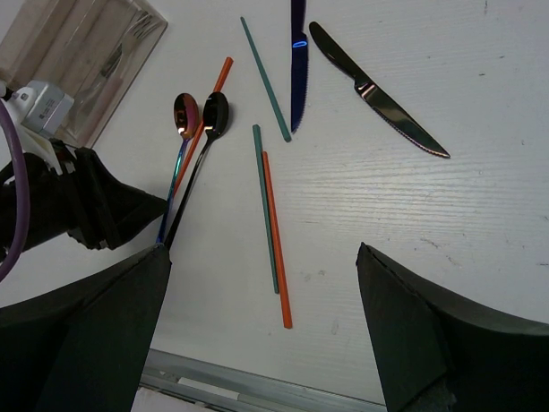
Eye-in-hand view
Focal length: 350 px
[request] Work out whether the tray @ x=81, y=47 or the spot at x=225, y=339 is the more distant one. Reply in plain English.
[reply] Looks like the tray @ x=81, y=47.
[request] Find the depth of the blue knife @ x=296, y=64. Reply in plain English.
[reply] Its depth is about 39.1 cm.
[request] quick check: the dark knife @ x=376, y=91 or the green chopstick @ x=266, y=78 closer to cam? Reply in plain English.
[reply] Pretty sure it's the dark knife.
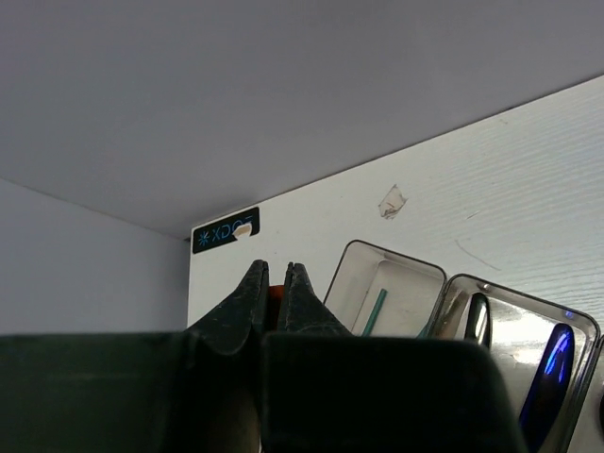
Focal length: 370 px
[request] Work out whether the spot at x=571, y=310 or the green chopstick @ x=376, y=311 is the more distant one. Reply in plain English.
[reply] Looks like the green chopstick @ x=376, y=311.
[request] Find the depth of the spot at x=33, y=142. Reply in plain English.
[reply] Its depth is about 31.5 cm.
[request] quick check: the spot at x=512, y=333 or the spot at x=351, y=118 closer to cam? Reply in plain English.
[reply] Pretty sure it's the spot at x=512, y=333.
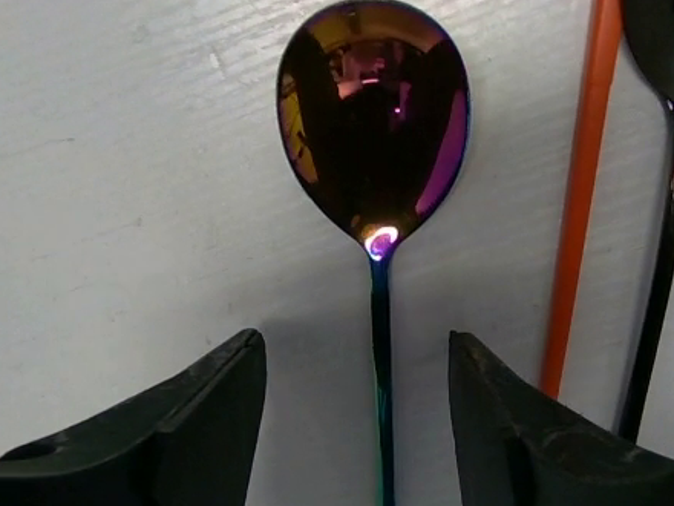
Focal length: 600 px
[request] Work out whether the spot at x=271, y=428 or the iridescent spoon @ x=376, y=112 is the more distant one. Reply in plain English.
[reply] Looks like the spot at x=271, y=428.
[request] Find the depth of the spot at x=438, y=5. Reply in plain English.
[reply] Its depth is about 13.0 cm.
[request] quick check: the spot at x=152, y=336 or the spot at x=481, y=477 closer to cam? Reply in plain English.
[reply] Pretty sure it's the spot at x=481, y=477.
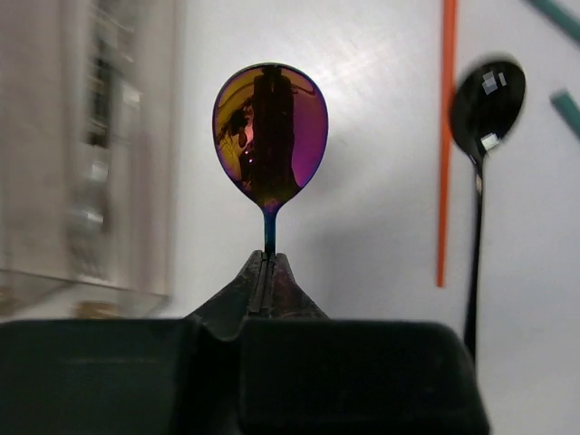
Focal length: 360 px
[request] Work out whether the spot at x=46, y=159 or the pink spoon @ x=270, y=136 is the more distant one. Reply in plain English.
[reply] Looks like the spot at x=46, y=159.
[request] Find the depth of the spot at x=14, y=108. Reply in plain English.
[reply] Its depth is about 25.1 cm.
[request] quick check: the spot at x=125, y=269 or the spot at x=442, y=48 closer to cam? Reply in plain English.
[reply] Pretty sure it's the spot at x=442, y=48.
